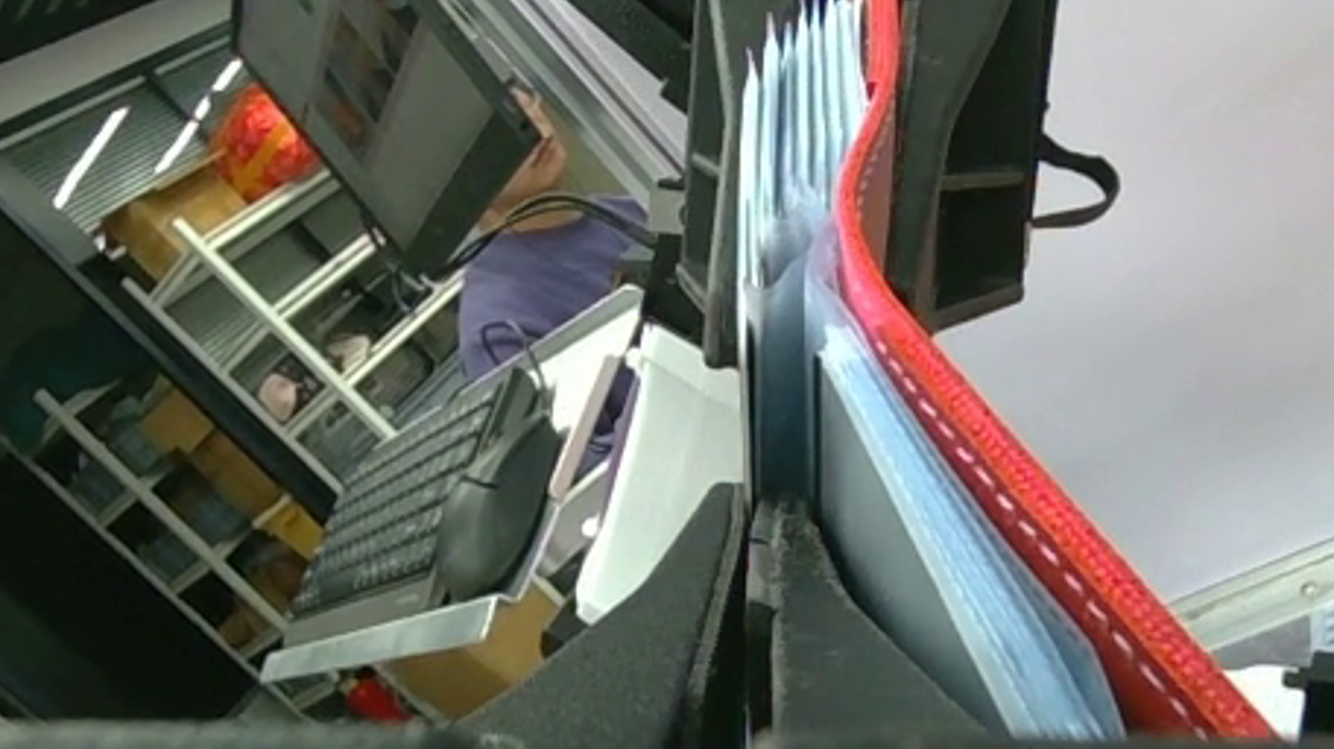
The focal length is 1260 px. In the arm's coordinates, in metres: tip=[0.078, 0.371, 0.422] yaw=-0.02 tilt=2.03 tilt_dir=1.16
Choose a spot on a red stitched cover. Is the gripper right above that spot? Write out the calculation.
Red stitched cover: at (1016, 484)
Where the gripper would land: below the picture
Offset right in the picture ≈ 0.028 m
Offset up in the picture ≈ -0.021 m (as if seen from straight overhead; perspective puts the point's pixel above the landing spot)
Picture right, in the arm's axes = (cos(yaw), sin(yaw)) = (cos(-0.02), sin(-0.02)) = (1.000, -0.020)
Picture up, in the arm's axes = (-sin(yaw), cos(yaw)) = (0.020, 1.000)
Move = offset right * picture right + offset up * picture up = 0.028 * (1.000, -0.020) + (-0.021) * (0.020, 1.000) = (0.028, -0.022) m
Goal = tip + move = (0.078, 0.371) + (0.028, -0.022) = (0.106, 0.349) m
Distance to move = sqrt(0.028^2 + (-0.022)^2) = 0.036 m
Lined up (within 0.02 m)? 0.036 >= 0.02, so no
